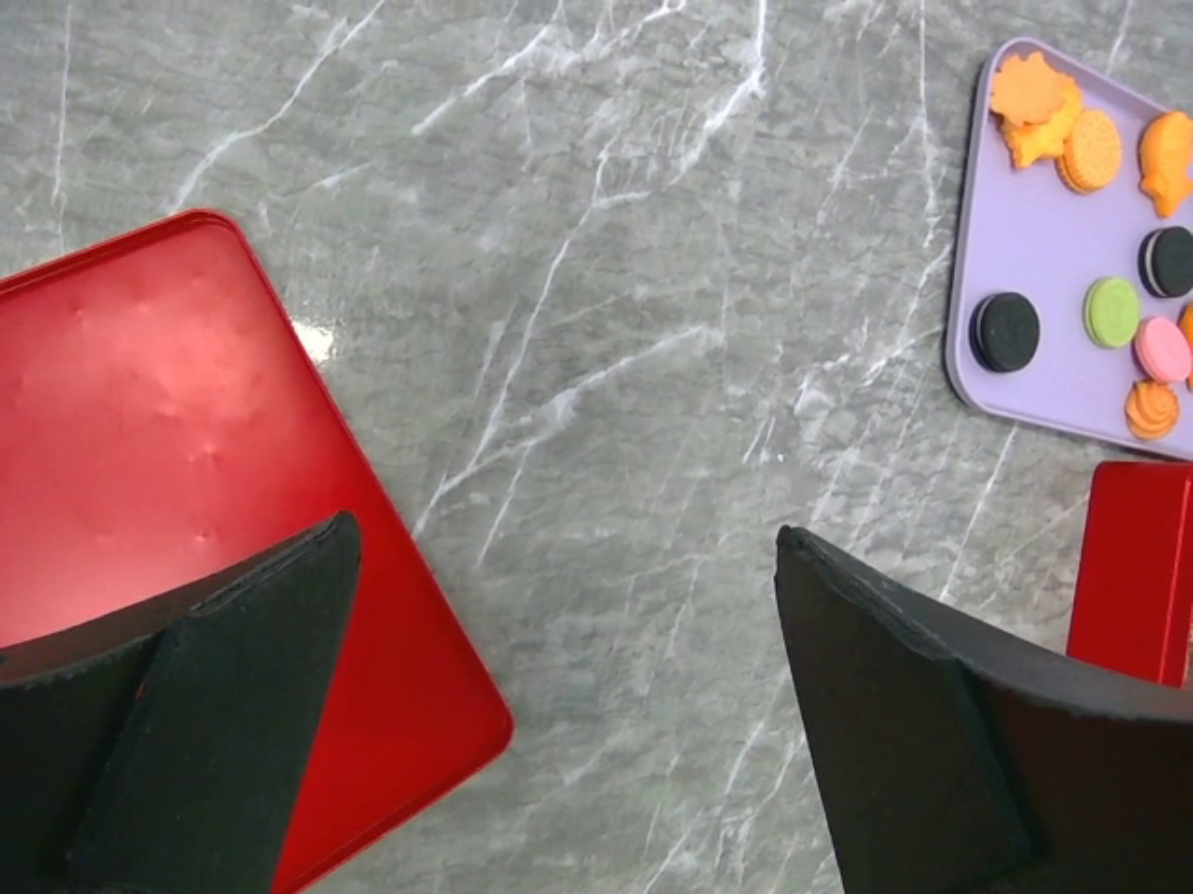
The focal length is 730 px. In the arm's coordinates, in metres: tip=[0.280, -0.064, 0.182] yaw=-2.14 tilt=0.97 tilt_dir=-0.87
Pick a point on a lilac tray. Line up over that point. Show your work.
Lilac tray: pixel (1033, 237)
Going straight down, the gripper lands at: (420, 501)
Error right in the image ≈ 0.360 m
Error up in the image ≈ 0.158 m
Image right, in the arm's axes = (cos(yaw), sin(yaw)) = (cos(-2.14), sin(-2.14)) = (-0.539, -0.842)
Image up, in the arm's axes = (-sin(yaw), cos(yaw)) = (0.842, -0.539)
Move = error right × image right + error up × image up = 0.360 × (-0.539, -0.842) + 0.158 × (0.842, -0.539) = (-0.061, -0.388) m
New position = tip + move = (0.280, -0.064) + (-0.061, -0.388) = (0.219, -0.452) m
Length of the move = √((-0.061)² + (-0.388)²) = 0.393 m
Lined up before moving (within 0.02 m)? 0.393 ≥ 0.02, so no
